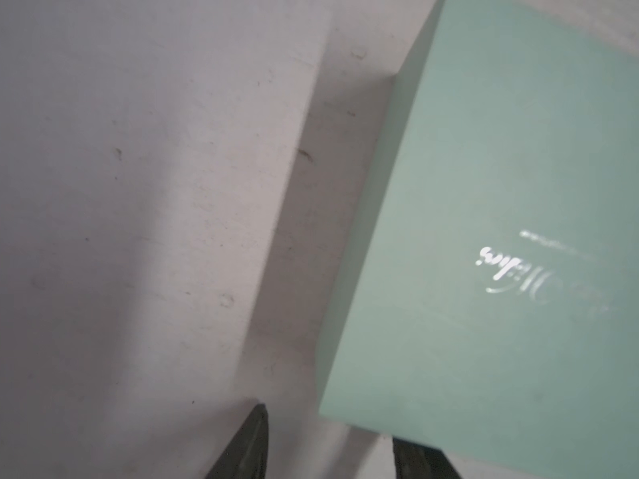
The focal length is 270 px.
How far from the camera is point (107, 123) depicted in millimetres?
80

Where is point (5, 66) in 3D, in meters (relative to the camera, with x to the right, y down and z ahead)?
(-0.093, -0.048, 0.076)

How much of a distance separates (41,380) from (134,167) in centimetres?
7.4

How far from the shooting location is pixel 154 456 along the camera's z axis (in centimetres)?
9.0

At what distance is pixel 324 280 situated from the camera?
0.090 metres

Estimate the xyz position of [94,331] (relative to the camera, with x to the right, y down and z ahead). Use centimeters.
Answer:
(-7.4, 2.8, 8.4)

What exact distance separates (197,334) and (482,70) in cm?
9.9

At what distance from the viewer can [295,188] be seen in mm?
88

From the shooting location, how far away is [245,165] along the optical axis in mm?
85

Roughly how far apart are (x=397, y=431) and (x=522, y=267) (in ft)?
0.138

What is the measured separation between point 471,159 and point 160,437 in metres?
0.122

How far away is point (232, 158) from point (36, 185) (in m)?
0.061

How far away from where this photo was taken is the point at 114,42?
7.9 centimetres

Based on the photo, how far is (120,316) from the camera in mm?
84

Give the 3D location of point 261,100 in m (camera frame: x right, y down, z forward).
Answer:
(-0.018, -0.041, 0.085)

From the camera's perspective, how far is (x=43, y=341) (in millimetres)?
82

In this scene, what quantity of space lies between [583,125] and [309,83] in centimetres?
6.7

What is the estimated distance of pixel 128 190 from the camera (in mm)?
82
